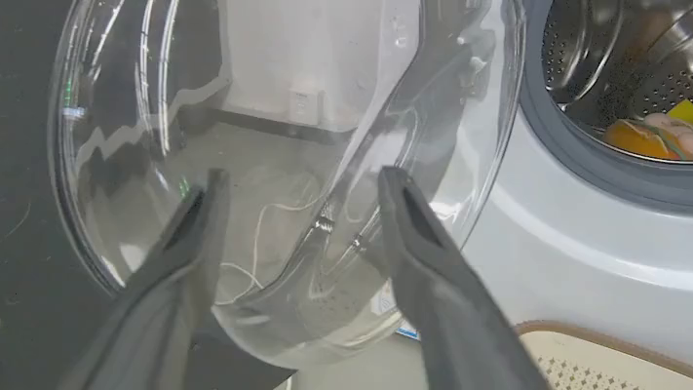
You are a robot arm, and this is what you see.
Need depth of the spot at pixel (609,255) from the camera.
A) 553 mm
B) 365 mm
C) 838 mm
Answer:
A)
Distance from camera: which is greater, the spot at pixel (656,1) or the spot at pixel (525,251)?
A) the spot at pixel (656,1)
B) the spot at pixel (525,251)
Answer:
A)
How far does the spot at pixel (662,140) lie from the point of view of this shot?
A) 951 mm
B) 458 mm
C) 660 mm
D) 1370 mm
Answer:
C)
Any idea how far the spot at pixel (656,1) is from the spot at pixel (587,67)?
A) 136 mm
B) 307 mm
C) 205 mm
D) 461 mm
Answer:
A)
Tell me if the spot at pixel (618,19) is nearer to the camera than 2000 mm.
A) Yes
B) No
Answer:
A)
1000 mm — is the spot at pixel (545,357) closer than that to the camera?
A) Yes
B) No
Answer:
A)
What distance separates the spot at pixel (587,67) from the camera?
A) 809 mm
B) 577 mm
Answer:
A)
